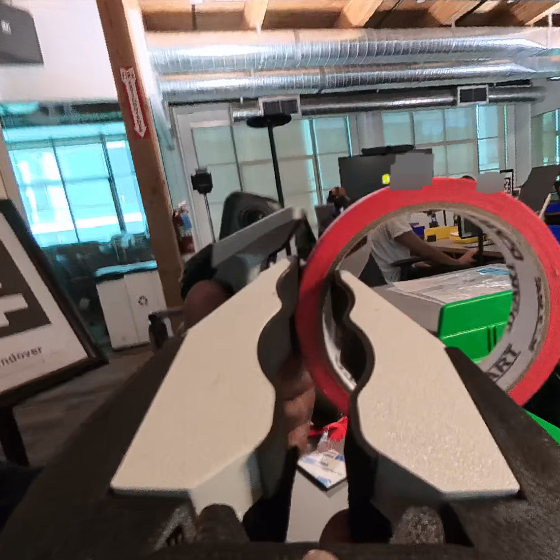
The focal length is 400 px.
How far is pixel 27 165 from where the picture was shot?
15.579 ft

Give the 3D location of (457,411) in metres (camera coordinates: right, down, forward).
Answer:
(0.036, 0.027, 0.074)

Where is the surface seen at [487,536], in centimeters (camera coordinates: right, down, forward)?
(3.1, 3.9, 5.4)

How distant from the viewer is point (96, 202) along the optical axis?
16.419 feet

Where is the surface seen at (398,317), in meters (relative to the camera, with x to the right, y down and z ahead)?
(0.033, 0.011, 0.102)

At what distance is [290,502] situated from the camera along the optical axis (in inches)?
10.29

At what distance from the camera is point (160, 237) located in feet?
10.001

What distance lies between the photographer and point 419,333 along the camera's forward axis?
0.314ft

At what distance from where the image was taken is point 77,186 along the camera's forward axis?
16.328 feet

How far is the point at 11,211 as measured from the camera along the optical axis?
70.4 cm

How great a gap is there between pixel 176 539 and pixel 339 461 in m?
0.254

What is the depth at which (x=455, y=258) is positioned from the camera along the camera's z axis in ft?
8.649

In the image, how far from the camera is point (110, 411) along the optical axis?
0.080m
